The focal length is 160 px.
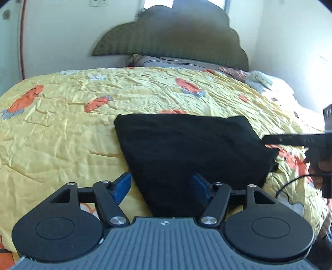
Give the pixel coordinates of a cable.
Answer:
(292, 181)

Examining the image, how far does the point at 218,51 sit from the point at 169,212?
1954mm

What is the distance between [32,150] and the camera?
0.193 metres

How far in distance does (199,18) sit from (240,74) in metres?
0.770

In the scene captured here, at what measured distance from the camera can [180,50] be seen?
1.433 m

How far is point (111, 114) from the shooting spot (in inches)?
12.92

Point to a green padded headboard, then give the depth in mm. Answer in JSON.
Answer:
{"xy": [176, 41], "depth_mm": 1356}

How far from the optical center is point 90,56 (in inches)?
45.35

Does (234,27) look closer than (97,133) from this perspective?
No

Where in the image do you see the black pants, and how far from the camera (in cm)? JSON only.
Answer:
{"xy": [191, 149], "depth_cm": 23.7}

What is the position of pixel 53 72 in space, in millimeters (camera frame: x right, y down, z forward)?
(-1037, -626, 1065)

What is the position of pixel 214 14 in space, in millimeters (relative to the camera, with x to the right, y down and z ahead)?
(565, -1411, 1257)

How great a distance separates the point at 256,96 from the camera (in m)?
0.632

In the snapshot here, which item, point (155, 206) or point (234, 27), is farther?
point (234, 27)

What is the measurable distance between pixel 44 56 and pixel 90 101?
1.243m

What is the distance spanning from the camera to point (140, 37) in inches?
47.09

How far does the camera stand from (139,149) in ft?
0.755

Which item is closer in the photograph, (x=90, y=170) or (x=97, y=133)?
(x=90, y=170)

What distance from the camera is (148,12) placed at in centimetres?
106.3

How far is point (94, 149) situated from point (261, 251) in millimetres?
245

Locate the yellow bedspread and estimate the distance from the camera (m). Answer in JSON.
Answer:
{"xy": [62, 133], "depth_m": 0.245}
